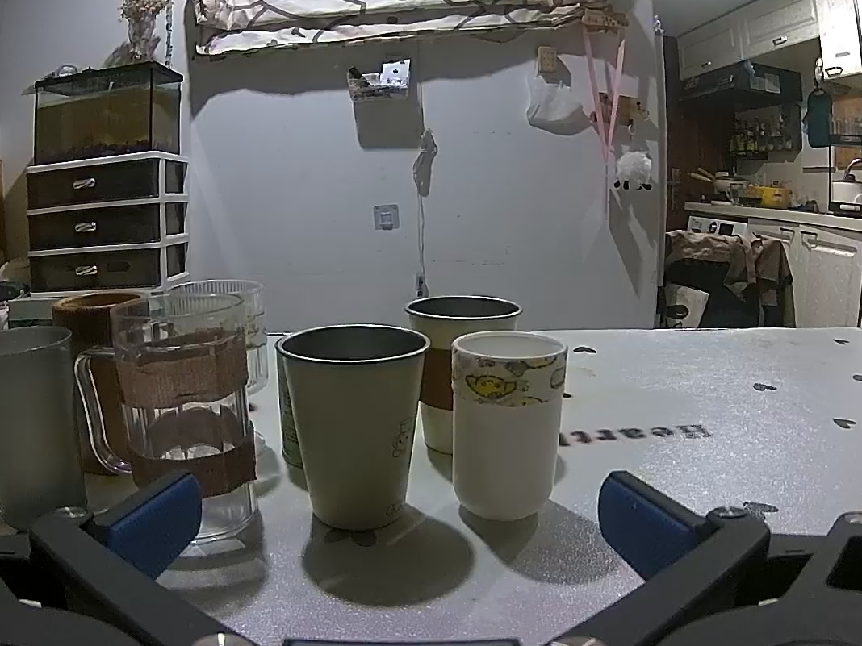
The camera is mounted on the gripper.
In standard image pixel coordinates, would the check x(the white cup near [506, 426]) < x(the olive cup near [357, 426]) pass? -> No.
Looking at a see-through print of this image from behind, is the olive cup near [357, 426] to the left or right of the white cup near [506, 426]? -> Right.
